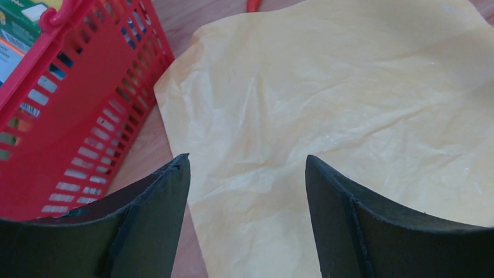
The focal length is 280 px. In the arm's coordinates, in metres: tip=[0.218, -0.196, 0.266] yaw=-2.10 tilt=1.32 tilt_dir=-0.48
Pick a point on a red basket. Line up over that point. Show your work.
Red basket: pixel (57, 124)
Where the gripper would land: (281, 215)
Error right in the picture ≈ -0.230 m
Error up in the picture ≈ 0.080 m
Picture right, in the arm's axes = (cos(yaw), sin(yaw)) = (cos(-2.10), sin(-2.10)) = (-0.505, -0.863)
Picture up, in the arm's axes = (-sin(yaw), cos(yaw)) = (0.863, -0.505)
Move = error right × picture right + error up × picture up = -0.230 × (-0.505, -0.863) + 0.080 × (0.863, -0.505) = (0.185, 0.158) m
New position = tip + move = (0.218, -0.196) + (0.185, 0.158) = (0.403, -0.038) m
Length of the move = √(0.185² + 0.158²) = 0.243 m
Lined up already (within 0.02 m)? 0.243 ≥ 0.02, so no
